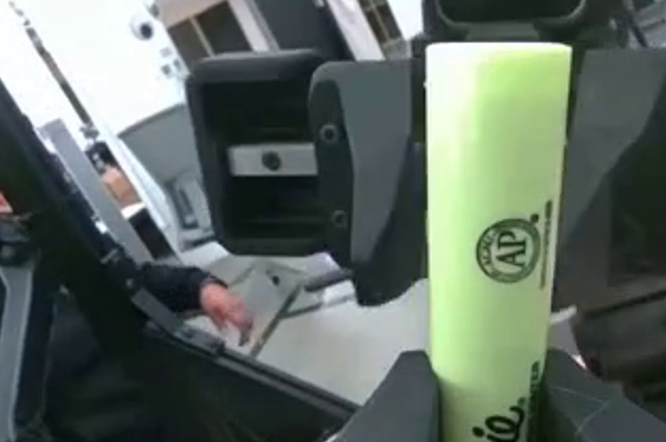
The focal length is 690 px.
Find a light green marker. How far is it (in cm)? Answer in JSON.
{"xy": [496, 83], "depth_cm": 7.9}
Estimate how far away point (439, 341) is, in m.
0.09
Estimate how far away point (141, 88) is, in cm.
401.2
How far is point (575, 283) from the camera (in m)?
0.14
